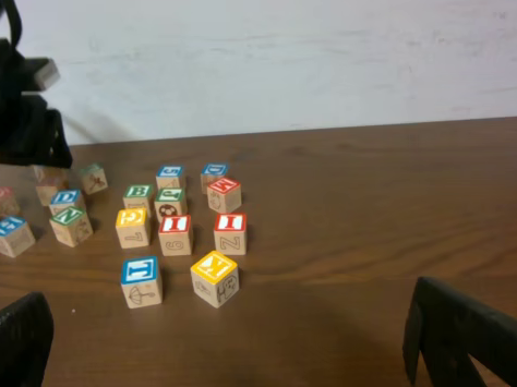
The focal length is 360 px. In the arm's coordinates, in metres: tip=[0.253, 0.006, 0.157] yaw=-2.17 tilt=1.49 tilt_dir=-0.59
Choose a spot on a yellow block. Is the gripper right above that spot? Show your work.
Yellow block: pixel (215, 266)
Where the gripper would land: below the image
Gap right in the image ≈ -0.016 m
Gap up in the image ≈ 0.167 m
Image right, in the arm's axes = (cos(yaw), sin(yaw)) = (cos(-2.17), sin(-2.17)) = (-0.564, -0.826)
Image up, in the arm's axes = (-sin(yaw), cos(yaw)) = (0.826, -0.564)
Move = gap right × image right + gap up × image up = -0.016 × (-0.564, -0.826) + 0.167 × (0.826, -0.564) = (0.147, -0.081) m
New position = tip + move = (0.253, 0.006) + (0.147, -0.081) = (0.400, -0.075) m
Distance to move = √(0.147² + (-0.081)²) = 0.168 m
Lined up (within 0.02 m)? 0.168 ≥ 0.02, so no
